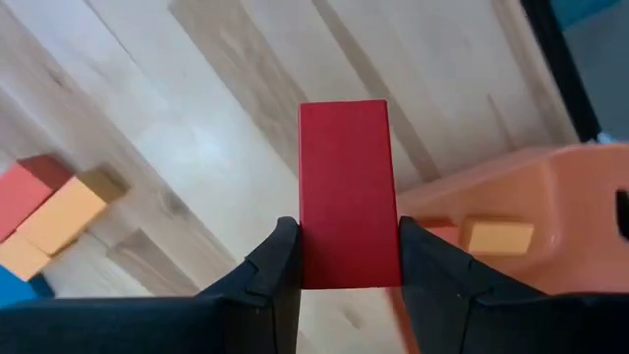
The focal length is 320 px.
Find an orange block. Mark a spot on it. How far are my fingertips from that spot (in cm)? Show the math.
Where the fingertips would meet: at (346, 235), depth: about 11.0 cm
Orange block: at (60, 220), depth: about 22.5 cm
Forward = object depth - fingertip depth = 22.5 - 11.0 = 11.5 cm
Right of the fingertips: about -19.4 cm
Down from the fingertips: about 1.0 cm
Straight-line distance = sqrt(forward^2 + right^2 + down^2) = sqrt(11.5^2 + (-19.4)^2 + 1.0^2) = 22.6 cm
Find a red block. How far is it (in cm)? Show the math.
Location: (348, 215)
Edge pixels: (344, 102), (352, 287)
Size in the image = sqrt((352 - 344)^2 + (287 - 102)^2) = 185 px
Actual size: about 5.9 cm
Depth = focal length * actual size / size in the image = 320 * 5.9 / 185 = 10.2 cm
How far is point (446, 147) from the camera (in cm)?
28.1
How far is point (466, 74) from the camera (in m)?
0.267
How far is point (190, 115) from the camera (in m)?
0.248
